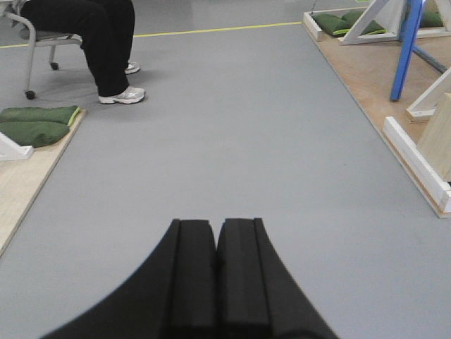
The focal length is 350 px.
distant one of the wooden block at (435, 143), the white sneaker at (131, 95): the white sneaker
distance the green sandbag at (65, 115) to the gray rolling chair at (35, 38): 58 cm
